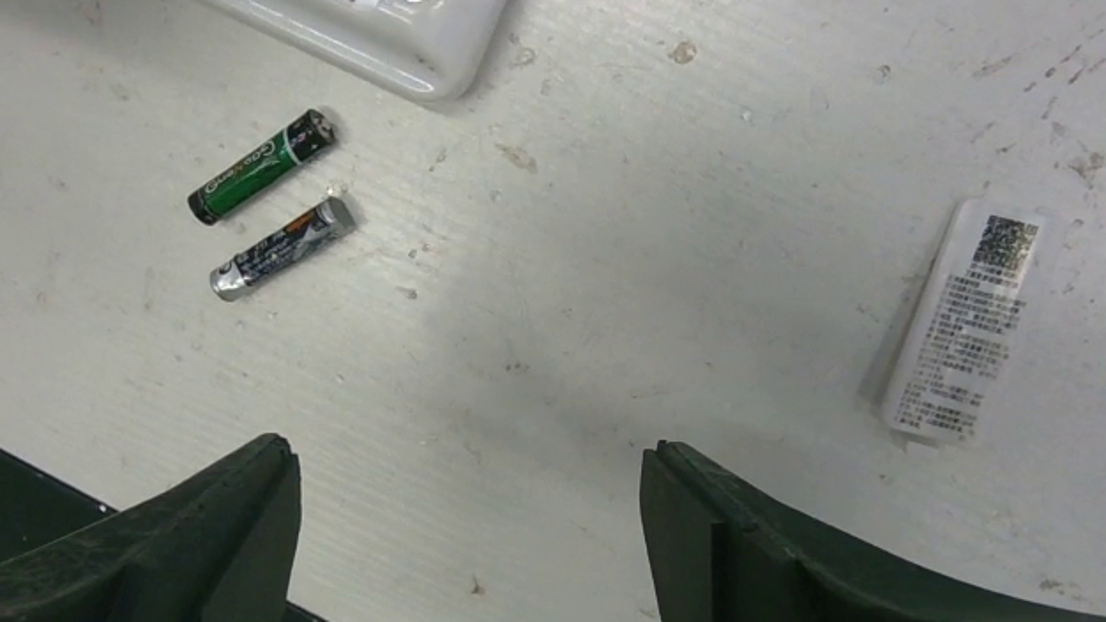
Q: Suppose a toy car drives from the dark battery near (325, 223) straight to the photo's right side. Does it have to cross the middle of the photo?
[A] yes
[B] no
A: A
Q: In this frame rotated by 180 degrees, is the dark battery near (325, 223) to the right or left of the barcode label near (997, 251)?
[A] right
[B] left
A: A
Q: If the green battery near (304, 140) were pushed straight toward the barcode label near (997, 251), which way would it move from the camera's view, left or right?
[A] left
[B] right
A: B
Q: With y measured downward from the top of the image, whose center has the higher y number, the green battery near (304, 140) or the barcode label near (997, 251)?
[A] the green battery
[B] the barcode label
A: B
